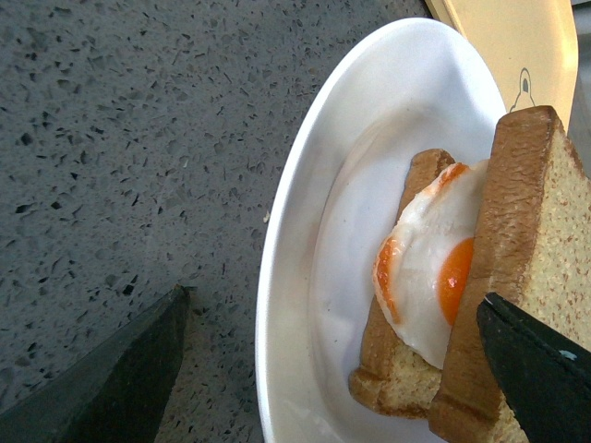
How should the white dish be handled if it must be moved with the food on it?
It should be gripped securely by its rim and kept level so that the food does not slide off.

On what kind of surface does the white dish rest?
A dark, speckled countertop-like surface

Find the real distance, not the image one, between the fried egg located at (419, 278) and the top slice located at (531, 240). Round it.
Around 0.04 m.

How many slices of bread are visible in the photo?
Two slices of bread are visible.

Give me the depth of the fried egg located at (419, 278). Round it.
Around 0.14 m.

